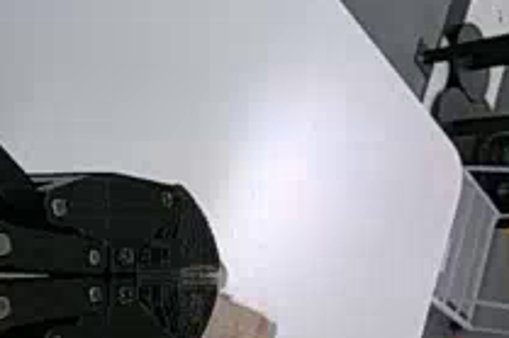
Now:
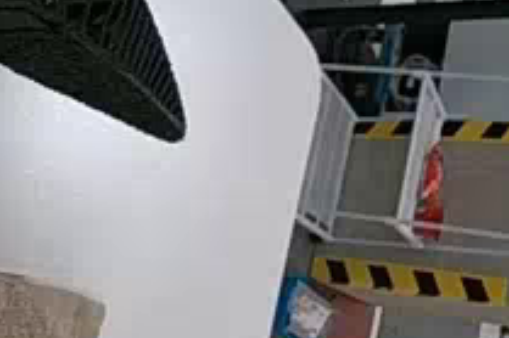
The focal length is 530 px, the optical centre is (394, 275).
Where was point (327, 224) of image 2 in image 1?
[467, 313]
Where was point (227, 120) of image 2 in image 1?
[387, 204]
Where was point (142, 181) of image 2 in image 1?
[326, 244]
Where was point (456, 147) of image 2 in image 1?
out of view
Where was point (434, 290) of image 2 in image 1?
out of view
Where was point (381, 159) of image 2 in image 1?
out of view
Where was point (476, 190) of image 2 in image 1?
out of view
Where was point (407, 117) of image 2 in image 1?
out of view
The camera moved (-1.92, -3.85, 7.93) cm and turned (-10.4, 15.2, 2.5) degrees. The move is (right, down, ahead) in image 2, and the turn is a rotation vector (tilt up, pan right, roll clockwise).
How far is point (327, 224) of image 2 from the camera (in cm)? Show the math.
Match in image 1: (467, 313)
Lens distortion: small
Corrected for the turn = (467, 313) rotated by (10.4, -15.2, -2.5) degrees = (325, 216)
Shift in y = 216 - 224 = -8 px, too small to triangulate
Estimated depth: about 207.8 cm
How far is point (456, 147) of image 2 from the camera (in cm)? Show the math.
Match in image 1: out of view, so can't triangulate
Estimated depth: about 207.8 cm
